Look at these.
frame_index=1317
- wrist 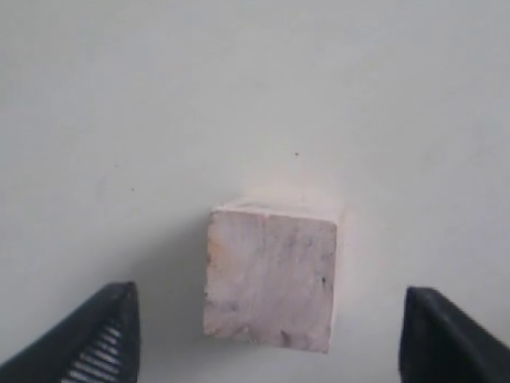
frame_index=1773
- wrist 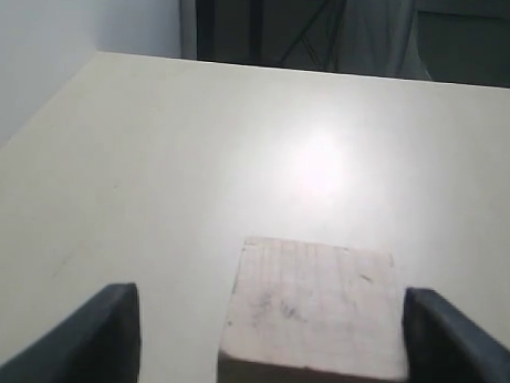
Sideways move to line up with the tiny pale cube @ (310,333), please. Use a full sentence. Centering the tool tip on the tiny pale cube @ (310,333) calls for a sideways translation of 0.007 meters to the right.
